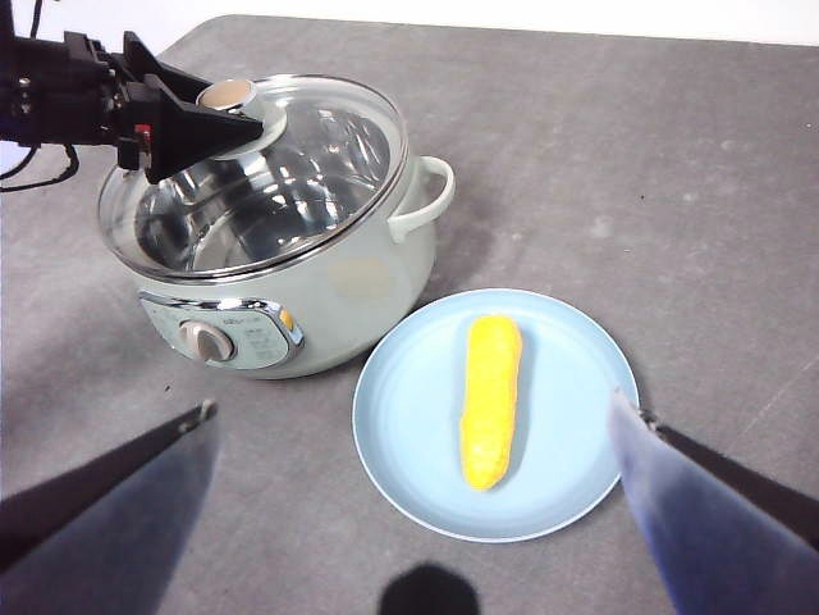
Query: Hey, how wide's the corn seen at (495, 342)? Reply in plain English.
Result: Side to side, the width of the corn seen at (495, 342) is about 3.4 cm.
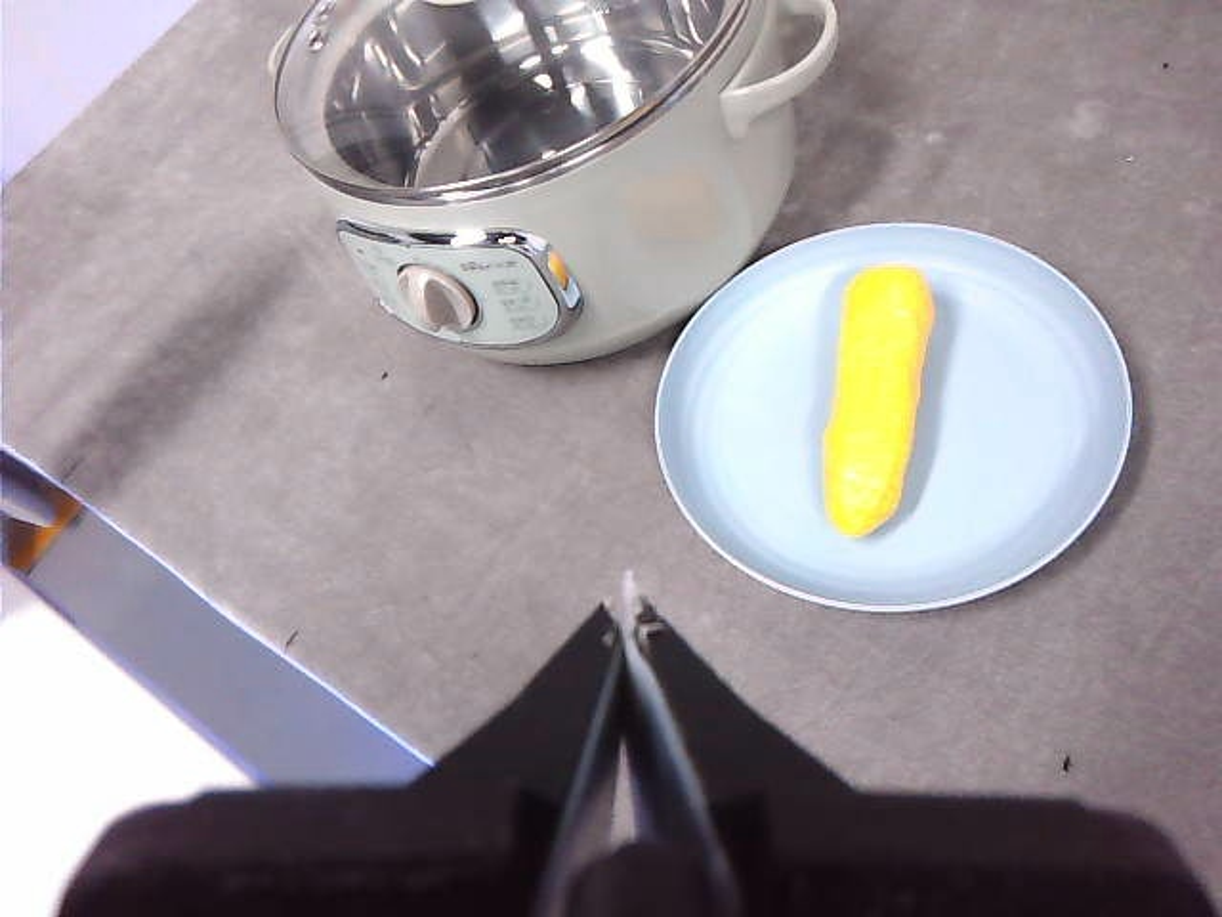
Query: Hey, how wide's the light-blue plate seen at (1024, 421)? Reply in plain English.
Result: Side to side, the width of the light-blue plate seen at (1024, 421) is about 19.9 cm.
